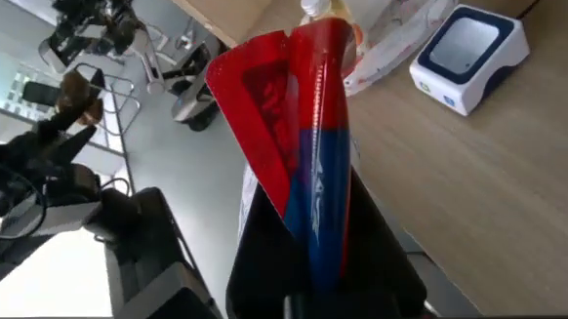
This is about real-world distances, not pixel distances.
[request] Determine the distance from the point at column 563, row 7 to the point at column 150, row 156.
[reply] Looks like 254.4 centimetres.
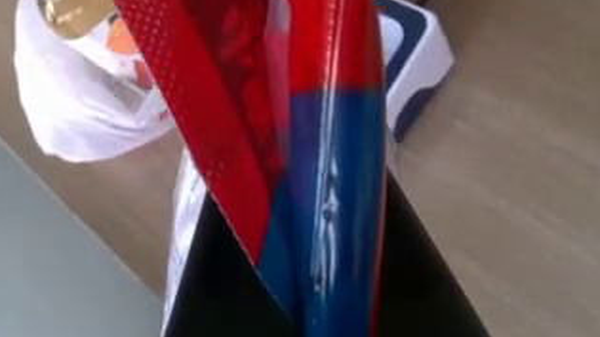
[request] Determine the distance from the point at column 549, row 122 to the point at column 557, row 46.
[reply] Looks like 5.5 centimetres.
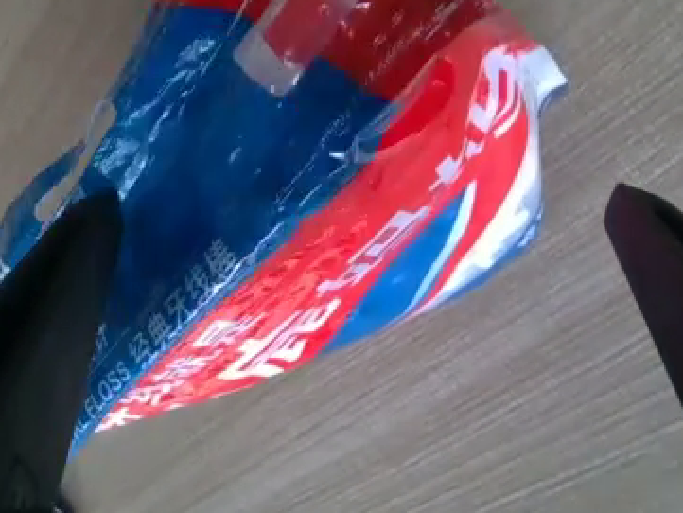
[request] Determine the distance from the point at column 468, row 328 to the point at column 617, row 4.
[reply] Looks like 12.5 centimetres.
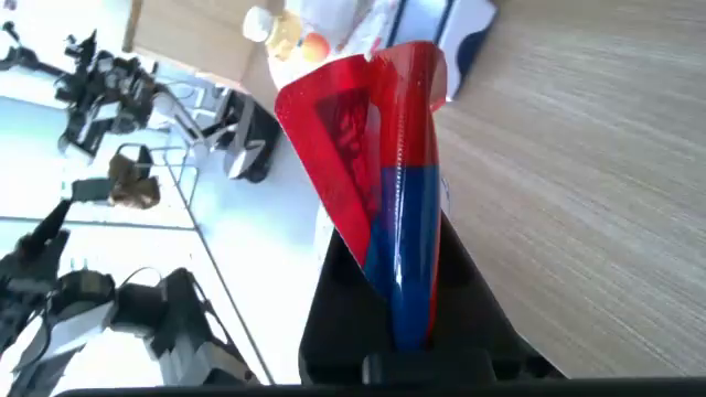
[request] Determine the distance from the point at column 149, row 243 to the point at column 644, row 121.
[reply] Looks like 304.0 centimetres.
